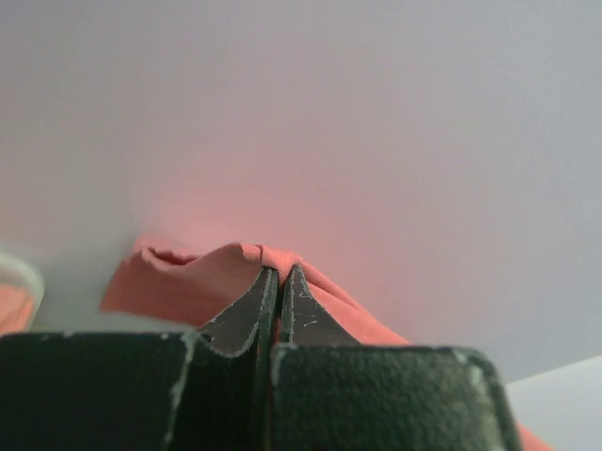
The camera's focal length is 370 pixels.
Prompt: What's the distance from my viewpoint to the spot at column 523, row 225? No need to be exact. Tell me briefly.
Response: Along the camera's viewing axis, the spot at column 523, row 225 is 17 in out.

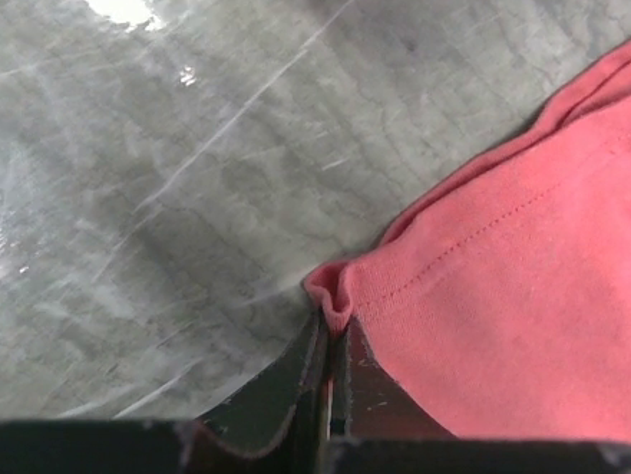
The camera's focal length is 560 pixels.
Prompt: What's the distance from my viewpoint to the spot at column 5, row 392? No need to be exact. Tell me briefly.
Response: Along the camera's viewing axis, the spot at column 5, row 392 is 5 in out.

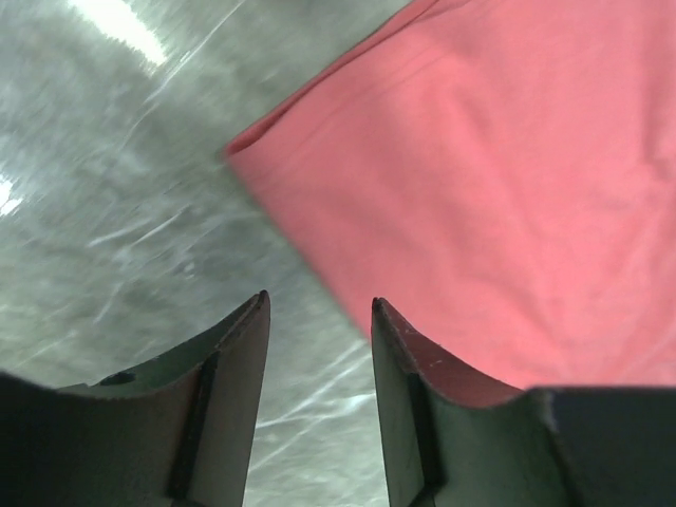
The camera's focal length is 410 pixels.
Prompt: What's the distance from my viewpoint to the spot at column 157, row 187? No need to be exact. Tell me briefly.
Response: Along the camera's viewing axis, the spot at column 157, row 187 is 6 in out.

